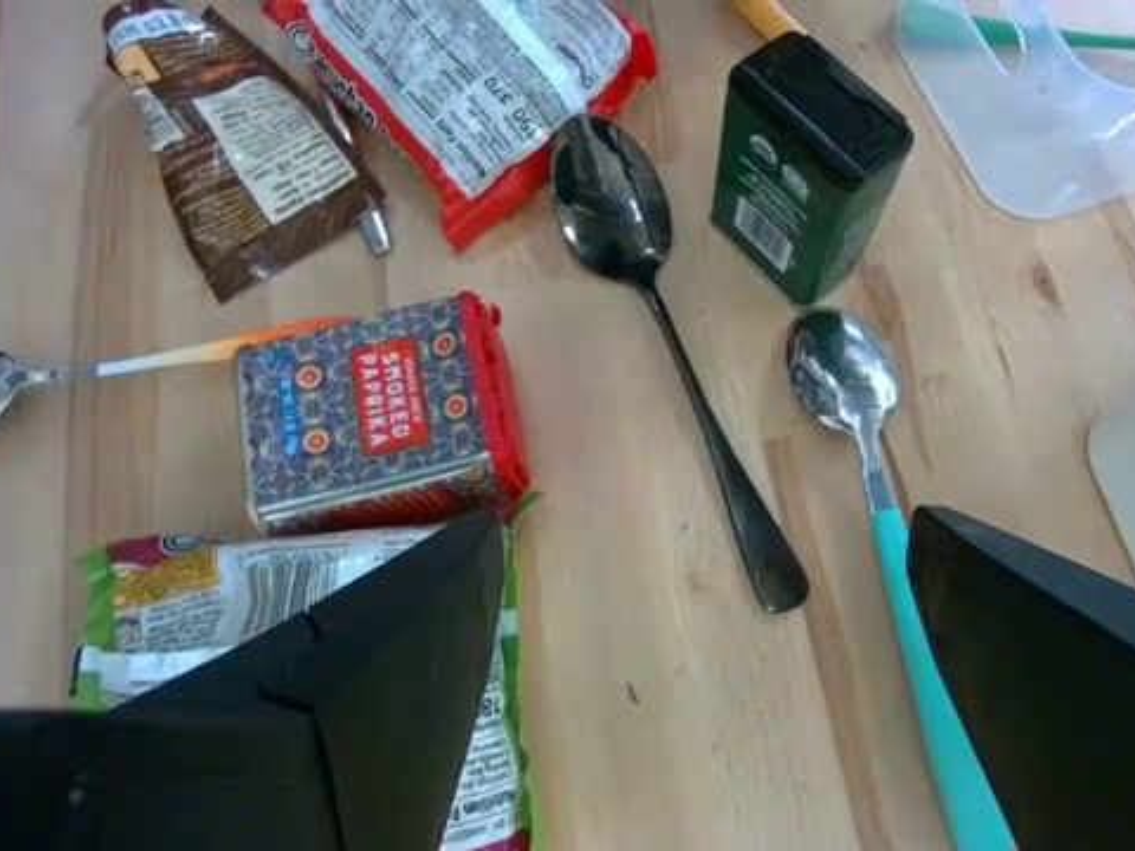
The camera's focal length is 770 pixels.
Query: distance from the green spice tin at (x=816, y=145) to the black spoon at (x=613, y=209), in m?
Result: Around 0.093 metres.
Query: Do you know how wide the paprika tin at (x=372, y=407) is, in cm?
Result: About 8.3 centimetres.
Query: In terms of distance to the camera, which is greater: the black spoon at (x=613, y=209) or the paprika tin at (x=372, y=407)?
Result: The black spoon, it's more distant.
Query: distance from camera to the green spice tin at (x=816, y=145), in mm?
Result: The green spice tin at (x=816, y=145) sits about 231 millimetres away.
